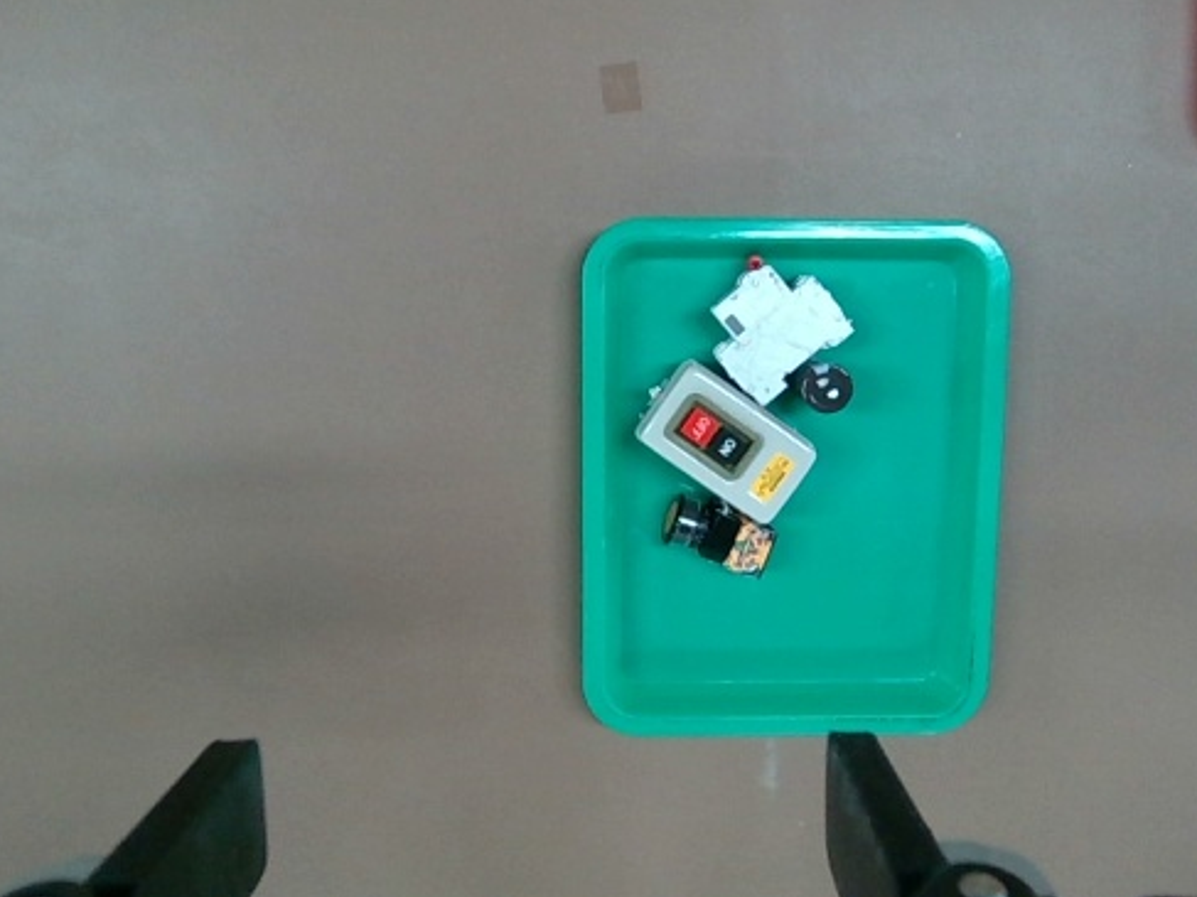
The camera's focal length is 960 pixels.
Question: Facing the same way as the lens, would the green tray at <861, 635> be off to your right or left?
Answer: Right.

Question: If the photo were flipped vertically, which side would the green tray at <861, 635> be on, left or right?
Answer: Right.

